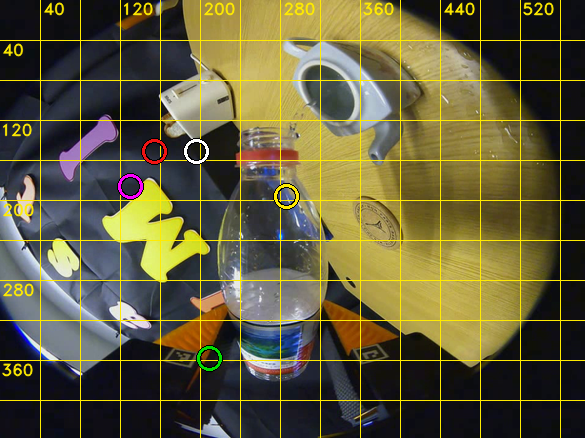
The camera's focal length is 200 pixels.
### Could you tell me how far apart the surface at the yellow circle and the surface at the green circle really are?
~0.099 metres

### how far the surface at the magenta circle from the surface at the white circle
~0.292 metres

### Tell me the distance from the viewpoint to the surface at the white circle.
~0.584 metres

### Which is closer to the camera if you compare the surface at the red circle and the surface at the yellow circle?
the surface at the yellow circle

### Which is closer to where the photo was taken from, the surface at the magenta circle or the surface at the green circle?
the surface at the green circle

